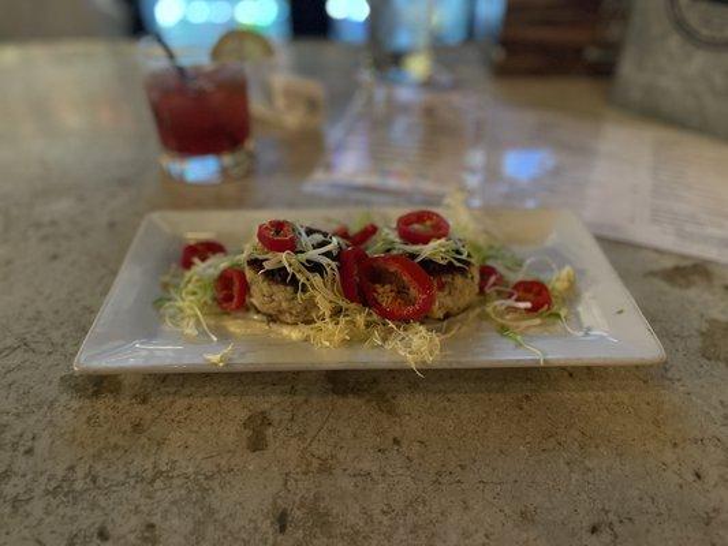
Q: Please compute the straight-line distance between the white rectangular plate near <476, 348> and the lemon wedge near <242, 48>. Answer in a sentence.
A: The real-world distance between the white rectangular plate near <476, 348> and the lemon wedge near <242, 48> is approximately 32.0 centimetres.
Q: Which is more close to camera, the crab cake near <283, 290> or the clear drinking glass near <198, 115>? Answer in a sentence.
A: Of the crab cake near <283, 290> and the clear drinking glass near <198, 115>, the shallower in depth is the crab cake.
Q: Which one's nearer, the lemon wedge near <242, 48> or the white rectangular plate near <476, 348>? Answer in a sentence.
A: For the lemon wedge near <242, 48> versus the white rectangular plate near <476, 348>, closer to the camera is the white rectangular plate.
Q: What's farther from the viewpoint: the sliced red pepper near <396, 287> or the spot at <312, 184>? Answer in a sentence.
A: Looking at the sliced red pepper near <396, 287> and the spot at <312, 184>, the one further back is the spot at <312, 184>.
Q: Estimate the camera's range to the spot at <231, 426>. Tell me briefly.
A: The spot at <231, 426> sits 40.8 centimetres from the camera.
Q: Roughly how far is the crab cake near <283, 290> from the clear drinking glass near <198, 115> in the actual scene? Answer in a sentence.
A: The distance from the crab cake near <283, 290> to the clear drinking glass near <198, 115> is 23.4 centimetres.
Q: Compare the depth of the spot at <572, 15> and the spot at <693, 235>; which is closer to the camera? Answer in a sentence.
A: For the spot at <572, 15> versus the spot at <693, 235>, closer to the camera is the spot at <693, 235>.
